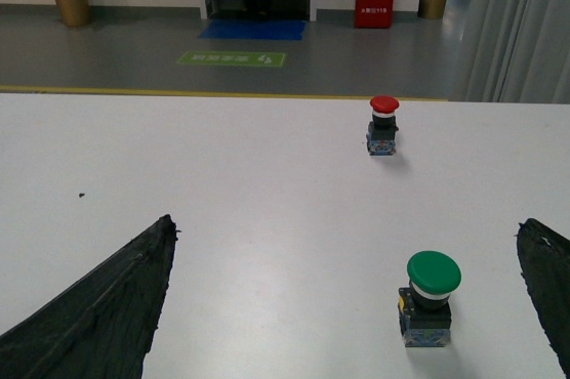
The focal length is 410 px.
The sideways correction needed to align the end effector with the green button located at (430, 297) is 8 cm right.
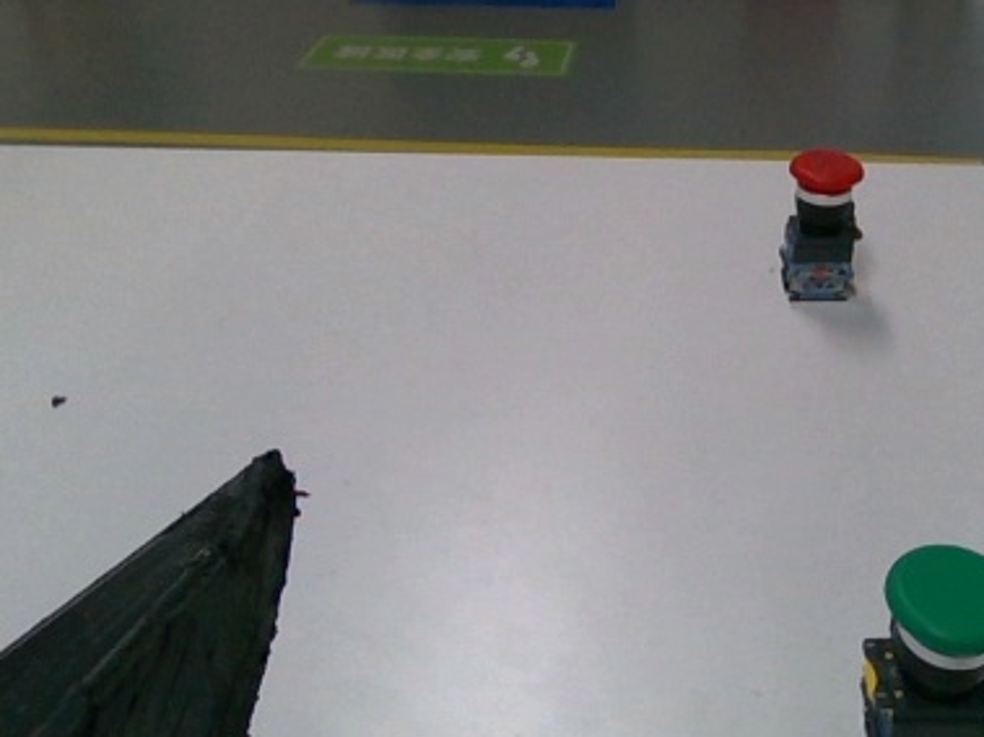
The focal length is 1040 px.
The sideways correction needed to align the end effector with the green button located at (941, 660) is 8 cm right.
